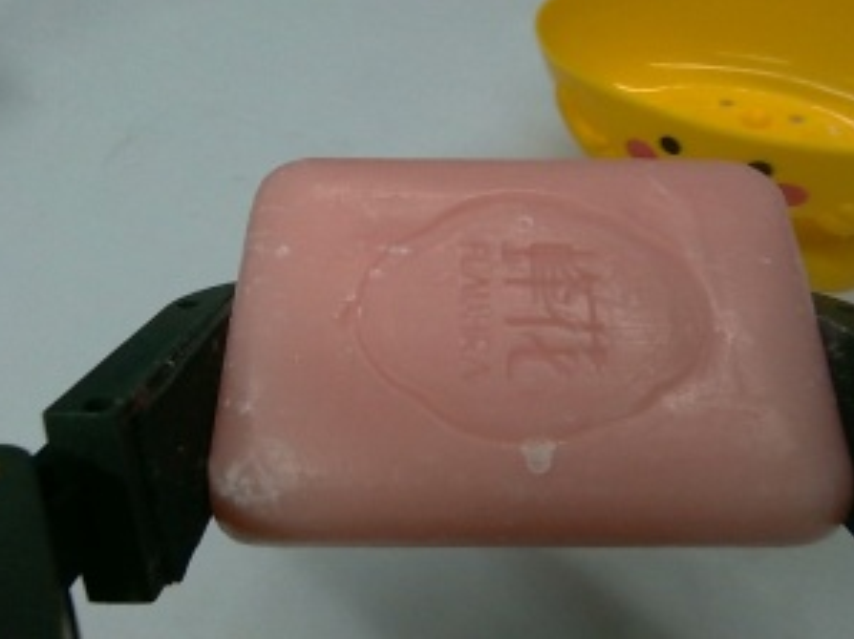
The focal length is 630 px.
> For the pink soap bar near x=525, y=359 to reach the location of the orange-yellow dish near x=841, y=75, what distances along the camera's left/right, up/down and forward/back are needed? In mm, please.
103 to the right, 71 up, 103 forward
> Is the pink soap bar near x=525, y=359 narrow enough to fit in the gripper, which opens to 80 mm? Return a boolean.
True
